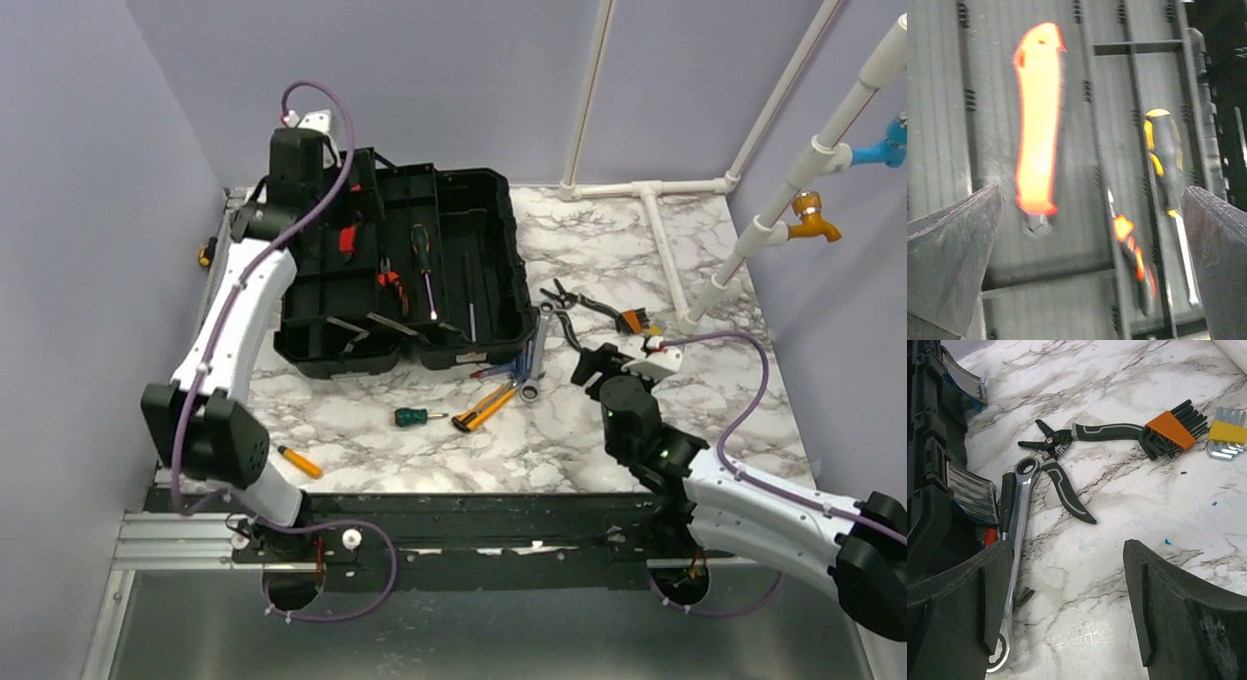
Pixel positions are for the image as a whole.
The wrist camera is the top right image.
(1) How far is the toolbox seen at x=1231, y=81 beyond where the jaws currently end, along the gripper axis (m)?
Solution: 0.274 meters along the approach axis.
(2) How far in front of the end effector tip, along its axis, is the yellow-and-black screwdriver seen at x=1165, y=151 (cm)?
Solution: Close to 10.8 centimeters.
